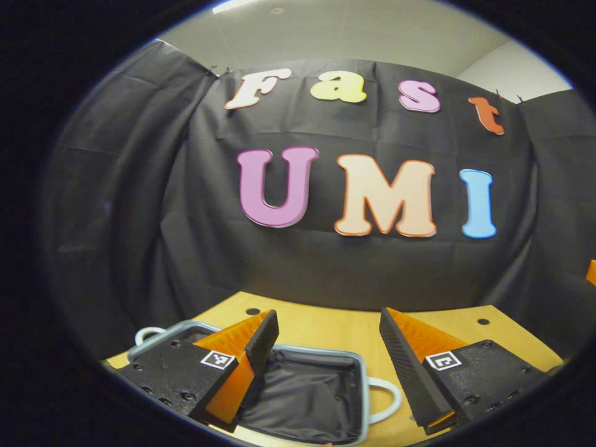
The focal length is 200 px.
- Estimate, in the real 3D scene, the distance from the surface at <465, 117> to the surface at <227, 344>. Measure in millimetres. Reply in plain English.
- The distance from the surface at <465, 117> to the surface at <227, 344> is 933mm.
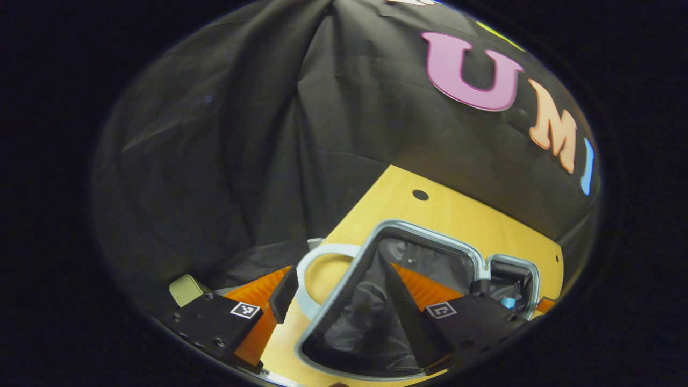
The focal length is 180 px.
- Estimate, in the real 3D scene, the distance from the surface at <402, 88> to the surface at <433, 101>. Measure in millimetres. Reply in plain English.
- The distance from the surface at <402, 88> to the surface at <433, 101> is 104mm.
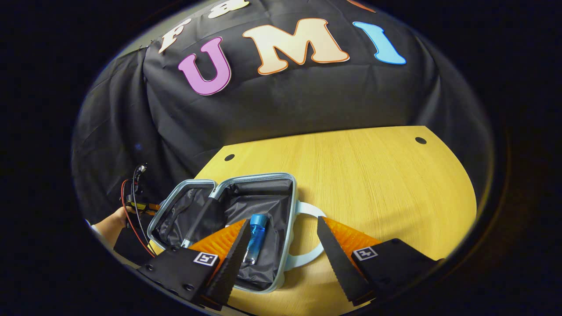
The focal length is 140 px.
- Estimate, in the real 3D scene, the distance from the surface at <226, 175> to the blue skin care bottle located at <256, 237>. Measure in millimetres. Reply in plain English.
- The distance from the surface at <226, 175> to the blue skin care bottle located at <256, 237> is 333mm.
